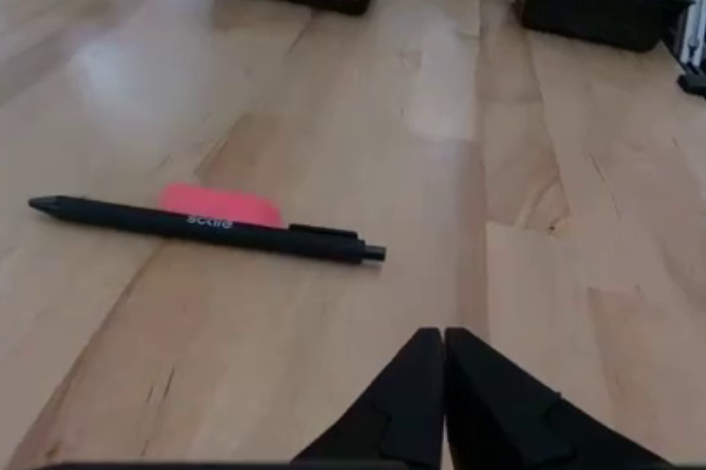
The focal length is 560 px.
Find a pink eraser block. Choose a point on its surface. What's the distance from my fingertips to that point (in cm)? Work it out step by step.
Where the fingertips would meet: at (449, 359), depth ≈ 11.0 cm
Pink eraser block: at (183, 197), depth ≈ 24.2 cm
Forward = object depth - fingertip depth = 24.2 - 11.0 = 13.2 cm
Right of the fingertips ≈ -10.3 cm
Down from the fingertips ≈ -4.7 cm
Total distance = √(forward² + right² + down²) = √(13.2² + (-10.3)² + (-4.7)²) = 17.4 cm
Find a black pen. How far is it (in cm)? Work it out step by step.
Pixel: (311, 241)
Edge pixels: (29, 201), (383, 252)
Size in the image = √((383 - 29)² + (252 - 201)²) = 358 px
Physical size ≈ 14.5 cm
Depth = focal length · physical size / size in the image = 560 · 14.5 / 358 = 22.7 cm
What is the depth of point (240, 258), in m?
0.23
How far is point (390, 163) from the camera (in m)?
0.30
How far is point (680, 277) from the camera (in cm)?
27.6
